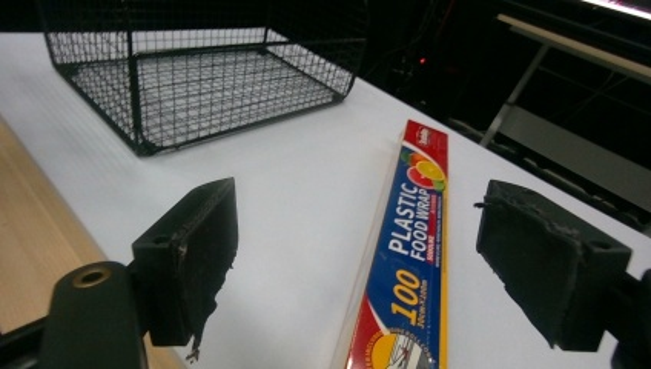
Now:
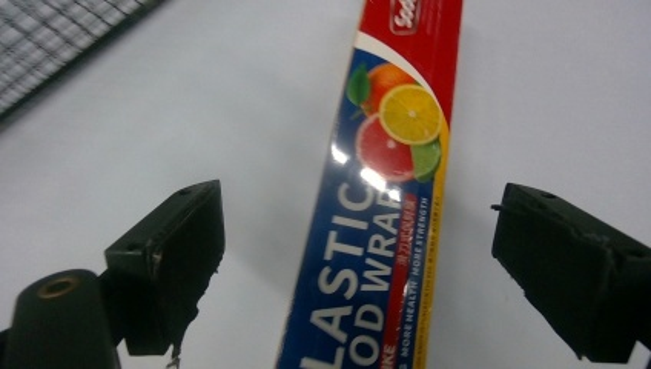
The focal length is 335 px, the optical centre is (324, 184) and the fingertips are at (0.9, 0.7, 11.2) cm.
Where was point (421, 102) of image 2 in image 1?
[433, 168]
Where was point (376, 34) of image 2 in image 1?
[411, 143]
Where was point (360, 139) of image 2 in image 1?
[408, 172]
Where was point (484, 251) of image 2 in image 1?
[470, 252]
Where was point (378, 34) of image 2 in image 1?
[412, 143]
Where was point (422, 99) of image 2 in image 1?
[434, 167]
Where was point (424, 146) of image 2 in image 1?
[437, 181]
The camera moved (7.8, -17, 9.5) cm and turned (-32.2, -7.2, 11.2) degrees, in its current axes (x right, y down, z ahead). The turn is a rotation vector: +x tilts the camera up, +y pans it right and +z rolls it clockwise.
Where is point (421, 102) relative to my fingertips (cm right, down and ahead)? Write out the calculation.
Match in image 1: (433, 168)
Lens distortion: small
Corrected for the turn = (433, 168) rotated by (32.2, 7.2, -11.2) degrees = (488, -93)
Shift in y = -93 - 102 = -195 px
Pixels from centre = -93 - 184 = -277 px
Depth = (focal length * move down - pixels from centre * move ahead) / shift = (335 * (-17) - (-277) * 9.5) / (-195) = (-5695 - (-2631.5)) / (-195) = -3063.5 / (-195) = 15.7 cm
Right of the camera = (x - centre x) * depth / focal length = (421 - 324) * 15.7 / 335 = 4.5 cm
Down from the camera = (y - centre y) * depth / focal length = (102 - 184) * 15.7 / 335 = -3.8 cm
From the fingertips = (right, down, depth) - fingertips = (4.5, -3.8, 15.7) - (0.9, 0.7, 11.2) = (3.6, -4.5, 4.5) cm
Is that point where the fingertips would close? no
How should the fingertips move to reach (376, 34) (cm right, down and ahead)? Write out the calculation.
Match in image 1: (411, 143)
Lens distortion: small
Corrected for the turn = (411, 143) rotated by (32.2, 7.2, -11.2) degrees = (457, -127)
Shift in y = -127 - 34 = -161 px
Pixels from centre = -127 - 184 = -311 px
Depth = (focal length * move down - pixels from centre * move ahead) / shift = (335 * (-17) - (-311) * 9.5) / (-161) = (-5695 - (-2954.5)) / (-161) = -2740.5 / (-161) = 17.0 cm
Right of the camera = (x - centre x) * depth / focal length = (376 - 324) * 17.0 / 335 = 2.6 cm
Down from the camera = (y - centre y) * depth / focal length = (34 - 184) * 17.0 / 335 = -7.6 cm
From the fingertips = (right, down, depth) - fingertips = (2.6, -7.6, 17.0) - (0.9, 0.7, 11.2) = (1.7, -8.3, 5.8) cm
Is that point where the fingertips would close? no
